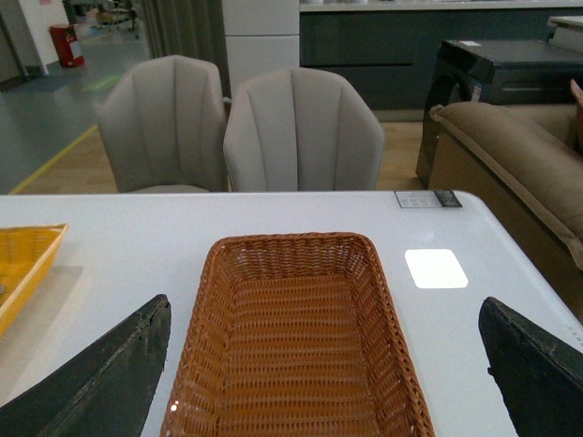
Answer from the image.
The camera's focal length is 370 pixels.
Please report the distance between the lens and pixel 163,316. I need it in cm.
9.3 centimetres.
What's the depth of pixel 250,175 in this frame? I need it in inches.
42.6 inches.
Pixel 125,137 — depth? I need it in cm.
134.8 centimetres.
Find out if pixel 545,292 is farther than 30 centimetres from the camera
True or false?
True.
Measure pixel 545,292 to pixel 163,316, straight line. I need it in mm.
663 millimetres.
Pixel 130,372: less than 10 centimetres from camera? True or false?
True.
